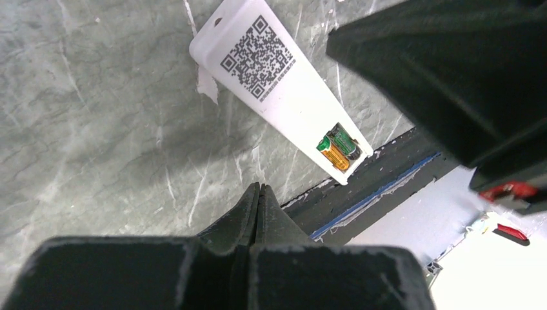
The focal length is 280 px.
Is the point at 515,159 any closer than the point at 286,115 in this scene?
Yes

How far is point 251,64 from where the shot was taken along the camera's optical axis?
117 millimetres

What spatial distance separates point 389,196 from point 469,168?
21.0 cm

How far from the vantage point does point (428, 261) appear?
25.70 inches

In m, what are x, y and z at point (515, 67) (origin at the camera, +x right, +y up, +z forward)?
(0.074, 0.027, 0.085)

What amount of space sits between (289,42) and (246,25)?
0.022 metres

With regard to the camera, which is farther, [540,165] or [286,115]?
[286,115]

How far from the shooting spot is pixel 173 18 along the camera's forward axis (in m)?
0.112

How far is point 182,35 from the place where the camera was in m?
0.116

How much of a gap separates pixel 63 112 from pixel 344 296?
0.405ft

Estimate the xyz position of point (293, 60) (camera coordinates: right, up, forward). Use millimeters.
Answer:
(9, 44, 127)

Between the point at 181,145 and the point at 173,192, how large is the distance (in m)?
0.030

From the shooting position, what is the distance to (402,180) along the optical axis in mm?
306

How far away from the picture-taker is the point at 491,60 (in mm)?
87

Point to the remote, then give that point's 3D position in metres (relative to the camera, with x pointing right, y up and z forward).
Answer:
(277, 84), at (0.002, 0.033, 0.129)

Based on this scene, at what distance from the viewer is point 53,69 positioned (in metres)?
0.099

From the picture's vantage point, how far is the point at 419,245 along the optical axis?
519 mm

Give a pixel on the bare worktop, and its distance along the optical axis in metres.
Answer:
(97, 129), 0.118 metres

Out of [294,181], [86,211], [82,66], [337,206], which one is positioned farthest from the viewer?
[337,206]
